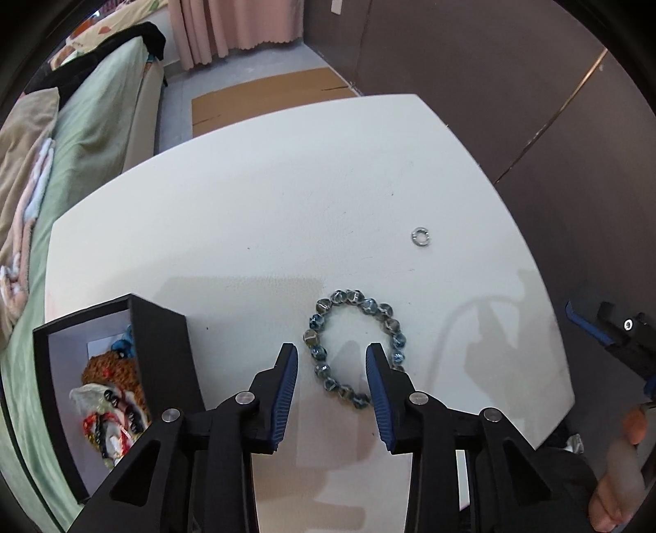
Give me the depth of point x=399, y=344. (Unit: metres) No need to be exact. 0.14 metres
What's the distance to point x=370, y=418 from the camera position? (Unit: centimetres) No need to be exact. 13 centimetres
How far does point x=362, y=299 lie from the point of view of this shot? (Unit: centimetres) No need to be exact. 15 centimetres
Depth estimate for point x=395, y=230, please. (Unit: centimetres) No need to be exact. 16 centimetres
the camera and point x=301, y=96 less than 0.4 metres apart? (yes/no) No
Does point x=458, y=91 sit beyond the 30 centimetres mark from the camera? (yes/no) Yes
